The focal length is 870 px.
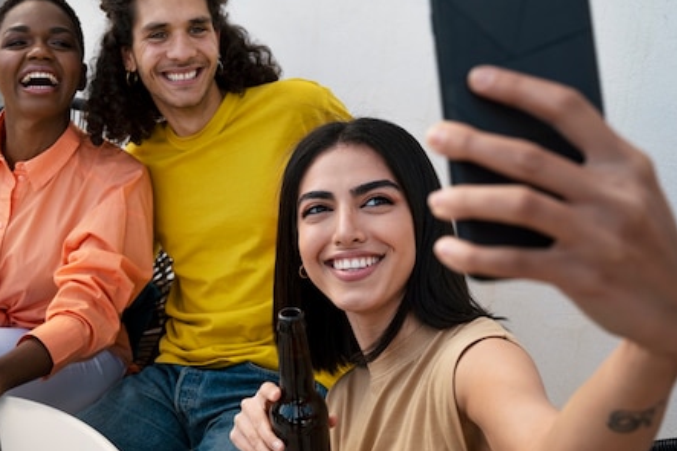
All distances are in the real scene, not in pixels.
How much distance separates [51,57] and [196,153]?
0.41 metres

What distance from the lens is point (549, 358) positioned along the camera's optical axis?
6.74 feet

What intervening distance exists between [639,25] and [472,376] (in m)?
0.94

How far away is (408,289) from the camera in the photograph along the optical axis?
1.38m

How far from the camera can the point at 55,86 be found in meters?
2.03

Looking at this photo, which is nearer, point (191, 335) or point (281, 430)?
point (281, 430)

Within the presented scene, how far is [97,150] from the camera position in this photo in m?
2.07

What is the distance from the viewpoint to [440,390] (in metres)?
1.17

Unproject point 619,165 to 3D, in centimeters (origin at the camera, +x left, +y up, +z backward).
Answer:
(-20, 4, -63)

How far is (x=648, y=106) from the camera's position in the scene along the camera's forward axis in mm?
1751

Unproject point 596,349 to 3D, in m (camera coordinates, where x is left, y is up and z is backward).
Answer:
(-0.57, -0.27, -1.95)

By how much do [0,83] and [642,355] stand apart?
175cm

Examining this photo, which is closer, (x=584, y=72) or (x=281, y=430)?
(x=584, y=72)

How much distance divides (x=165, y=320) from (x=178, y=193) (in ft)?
1.12

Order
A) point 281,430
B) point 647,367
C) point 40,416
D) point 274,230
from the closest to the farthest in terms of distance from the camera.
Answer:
1. point 647,367
2. point 281,430
3. point 40,416
4. point 274,230

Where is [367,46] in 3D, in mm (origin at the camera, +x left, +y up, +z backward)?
(-75, 467, -2286)

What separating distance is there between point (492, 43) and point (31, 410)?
4.01ft

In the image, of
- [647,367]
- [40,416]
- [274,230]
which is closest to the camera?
[647,367]

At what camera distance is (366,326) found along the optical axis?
142 cm

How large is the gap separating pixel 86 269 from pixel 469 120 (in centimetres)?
136

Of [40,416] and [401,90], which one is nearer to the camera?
[40,416]

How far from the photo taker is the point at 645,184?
629 millimetres

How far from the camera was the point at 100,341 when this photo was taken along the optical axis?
185 centimetres
